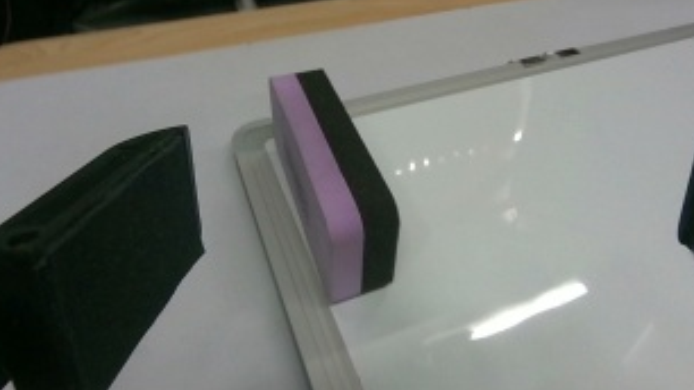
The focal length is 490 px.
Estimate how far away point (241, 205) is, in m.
0.256
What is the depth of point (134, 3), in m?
1.787
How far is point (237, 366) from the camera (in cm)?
19.2
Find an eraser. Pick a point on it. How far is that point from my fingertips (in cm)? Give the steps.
Where the fingertips would meet: at (437, 155), depth ≈ 11.2 cm
Eraser: at (336, 184), depth ≈ 18.8 cm
Forward = object depth − fingertip depth = 18.8 − 11.2 = 7.6 cm
Right of the fingertips ≈ -3.1 cm
Down from the fingertips ≈ 1.6 cm
Total distance = √(forward² + right² + down²) = √(7.6² + (-3.1)² + 1.6²) = 8.4 cm
